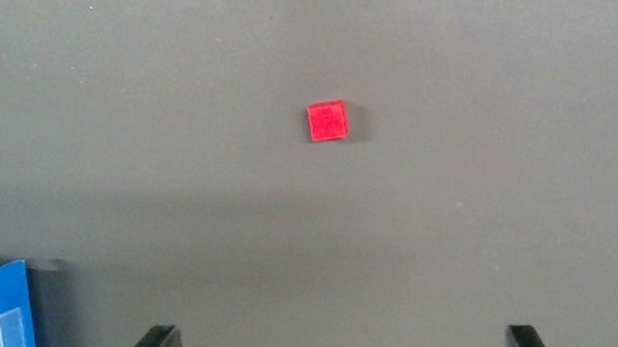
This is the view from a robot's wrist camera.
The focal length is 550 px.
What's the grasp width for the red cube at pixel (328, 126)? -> The real-world width of the red cube at pixel (328, 126) is close to 39 mm.
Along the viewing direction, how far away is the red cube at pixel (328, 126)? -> The estimated depth of the red cube at pixel (328, 126) from the camera is 583 mm.
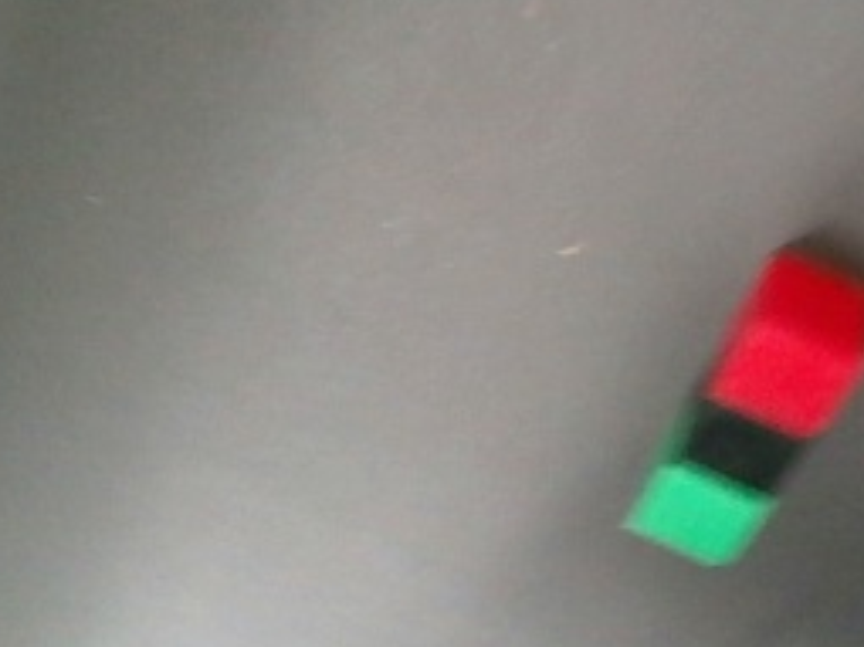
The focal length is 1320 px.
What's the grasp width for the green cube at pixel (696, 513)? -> The real-world width of the green cube at pixel (696, 513) is close to 37 mm.
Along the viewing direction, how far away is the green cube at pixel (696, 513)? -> The estimated depth of the green cube at pixel (696, 513) from the camera is 416 mm.
